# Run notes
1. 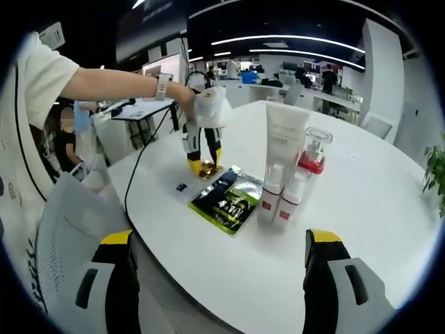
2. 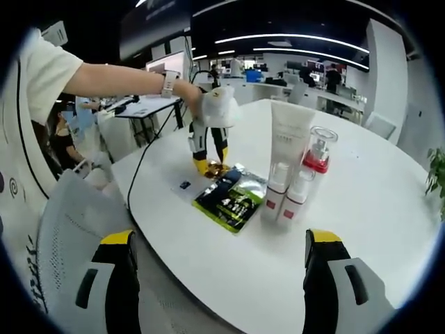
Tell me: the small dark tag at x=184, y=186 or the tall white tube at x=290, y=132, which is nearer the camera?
Should be the tall white tube.

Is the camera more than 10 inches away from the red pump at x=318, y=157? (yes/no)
no

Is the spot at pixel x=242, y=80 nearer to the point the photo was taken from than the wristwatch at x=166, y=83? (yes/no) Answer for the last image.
no

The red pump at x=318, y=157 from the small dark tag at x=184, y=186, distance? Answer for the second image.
Roughly 11.0 inches.

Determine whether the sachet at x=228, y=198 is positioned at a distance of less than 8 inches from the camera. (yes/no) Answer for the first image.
no

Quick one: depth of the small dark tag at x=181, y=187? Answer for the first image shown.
The depth is 13.4 inches.

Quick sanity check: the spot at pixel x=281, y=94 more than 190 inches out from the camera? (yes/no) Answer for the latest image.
no

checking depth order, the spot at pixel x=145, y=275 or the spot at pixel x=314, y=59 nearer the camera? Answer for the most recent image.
Closer: the spot at pixel x=145, y=275

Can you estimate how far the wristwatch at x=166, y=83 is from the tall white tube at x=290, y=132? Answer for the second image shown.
The distance is about 9.3 inches.

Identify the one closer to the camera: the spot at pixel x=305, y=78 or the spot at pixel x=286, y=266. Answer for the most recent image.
I'd say the spot at pixel x=286, y=266.

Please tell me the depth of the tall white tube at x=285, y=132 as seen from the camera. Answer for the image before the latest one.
7.1 inches or so.

